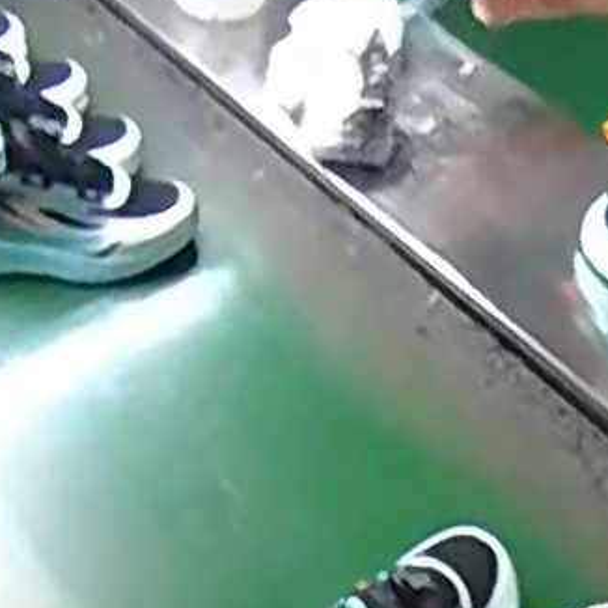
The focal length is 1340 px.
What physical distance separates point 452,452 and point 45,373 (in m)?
0.330

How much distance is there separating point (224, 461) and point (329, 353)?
0.146m

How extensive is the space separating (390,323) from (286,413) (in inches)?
4.33

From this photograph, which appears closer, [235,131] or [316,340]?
[316,340]

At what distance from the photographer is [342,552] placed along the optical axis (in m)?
0.921

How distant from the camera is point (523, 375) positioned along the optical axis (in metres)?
1.016

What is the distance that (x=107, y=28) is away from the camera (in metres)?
1.263

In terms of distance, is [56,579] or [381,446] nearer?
[56,579]

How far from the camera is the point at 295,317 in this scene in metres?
1.066

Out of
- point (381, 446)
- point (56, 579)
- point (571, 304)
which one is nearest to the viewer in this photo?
point (56, 579)

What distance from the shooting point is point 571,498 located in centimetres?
94.6

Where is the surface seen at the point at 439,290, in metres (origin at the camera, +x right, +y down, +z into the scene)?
(0.109, -0.011, 1.070)

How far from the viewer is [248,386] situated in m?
1.029

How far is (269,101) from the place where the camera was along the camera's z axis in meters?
1.186

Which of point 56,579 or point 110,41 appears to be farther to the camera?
point 110,41

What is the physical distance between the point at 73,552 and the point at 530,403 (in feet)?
1.157

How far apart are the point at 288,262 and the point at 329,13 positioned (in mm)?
259

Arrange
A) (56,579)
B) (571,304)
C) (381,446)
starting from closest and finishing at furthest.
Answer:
(56,579) → (381,446) → (571,304)

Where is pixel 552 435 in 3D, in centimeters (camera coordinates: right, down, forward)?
(18.3, 9.6, 98.1)

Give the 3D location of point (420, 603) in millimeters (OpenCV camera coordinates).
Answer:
(66, 168, 755)

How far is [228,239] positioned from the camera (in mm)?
1117

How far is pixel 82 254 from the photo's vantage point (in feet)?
3.413

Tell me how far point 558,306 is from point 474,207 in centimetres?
11.3
